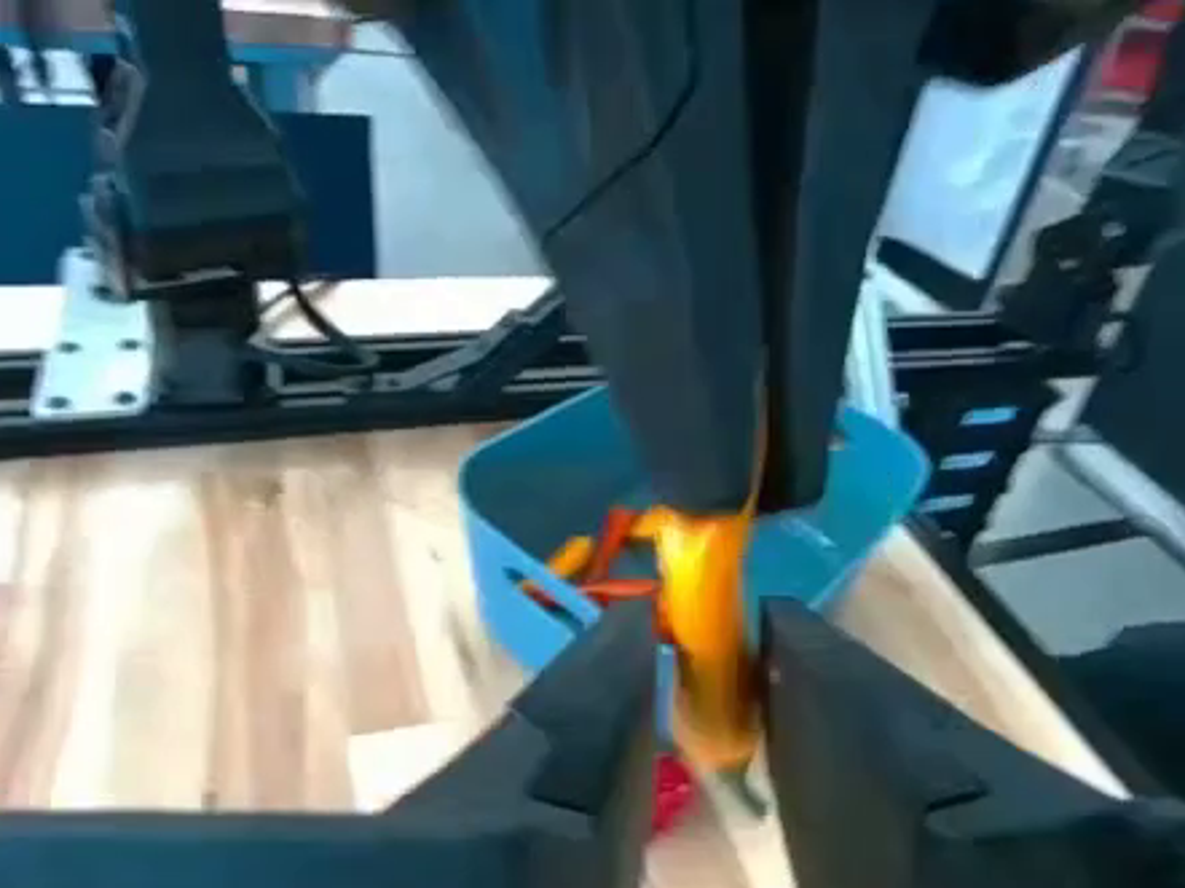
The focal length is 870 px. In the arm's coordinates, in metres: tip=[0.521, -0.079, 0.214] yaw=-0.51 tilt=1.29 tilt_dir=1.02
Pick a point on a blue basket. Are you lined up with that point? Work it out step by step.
Blue basket: pixel (550, 470)
Going straight down, the gripper lands at: (716, 641)
Offset right in the image ≈ -0.030 m
Offset up in the image ≈ 0.258 m
Image right, in the arm's axes = (cos(yaw), sin(yaw)) = (cos(-0.51), sin(-0.51)) = (0.873, -0.488)
Image up, in the arm's axes = (-sin(yaw), cos(yaw)) = (0.488, 0.873)
Move = offset right × image right + offset up × image up = -0.030 × (0.873, -0.488) + 0.258 × (0.488, 0.873) = (0.100, 0.240) m
New position = tip + move = (0.521, -0.079) + (0.100, 0.240) = (0.621, 0.161) m
Distance to move = √(0.100² + 0.240²) = 0.260 m
Lined up (within 0.02 m)? 0.260 ≥ 0.02, so no
